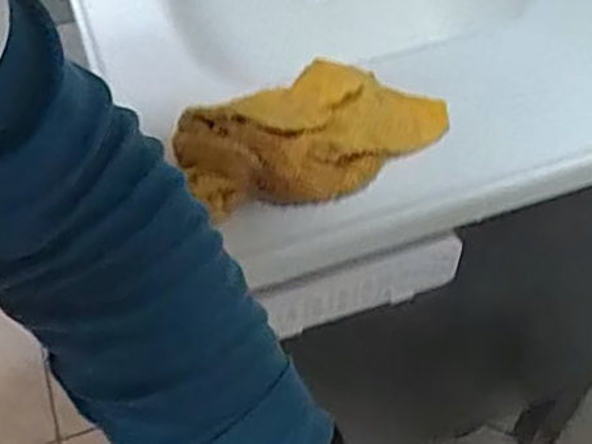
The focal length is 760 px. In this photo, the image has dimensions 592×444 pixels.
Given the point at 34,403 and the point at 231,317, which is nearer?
the point at 231,317

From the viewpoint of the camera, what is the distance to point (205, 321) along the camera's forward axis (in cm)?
28.1

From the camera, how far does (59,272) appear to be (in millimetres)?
274

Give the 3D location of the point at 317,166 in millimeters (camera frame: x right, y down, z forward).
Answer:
(14, -36, 490)

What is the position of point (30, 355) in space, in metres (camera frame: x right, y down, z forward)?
(-0.437, 0.220, 1.274)

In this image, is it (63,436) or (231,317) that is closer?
(231,317)

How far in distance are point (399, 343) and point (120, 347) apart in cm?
82.5

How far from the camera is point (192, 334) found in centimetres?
28.0

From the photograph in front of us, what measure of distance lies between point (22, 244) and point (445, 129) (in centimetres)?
34.1

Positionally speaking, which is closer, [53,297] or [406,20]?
[53,297]

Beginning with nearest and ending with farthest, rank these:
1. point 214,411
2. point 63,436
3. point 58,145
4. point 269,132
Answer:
point 58,145
point 214,411
point 269,132
point 63,436

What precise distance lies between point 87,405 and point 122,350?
45mm

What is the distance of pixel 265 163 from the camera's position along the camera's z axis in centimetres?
48.5

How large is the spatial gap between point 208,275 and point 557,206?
443mm

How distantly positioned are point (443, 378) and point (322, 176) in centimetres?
65.9

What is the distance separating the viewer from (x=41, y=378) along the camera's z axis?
1.279m

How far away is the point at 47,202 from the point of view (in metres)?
0.256

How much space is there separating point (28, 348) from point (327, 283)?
0.901 m

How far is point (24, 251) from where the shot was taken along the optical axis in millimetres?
270

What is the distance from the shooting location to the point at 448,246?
55.0 cm

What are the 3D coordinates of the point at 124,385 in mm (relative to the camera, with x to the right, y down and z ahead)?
(-66, 63, 297)

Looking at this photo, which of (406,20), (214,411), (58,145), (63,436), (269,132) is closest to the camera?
(58,145)

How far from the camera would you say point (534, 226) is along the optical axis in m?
0.687
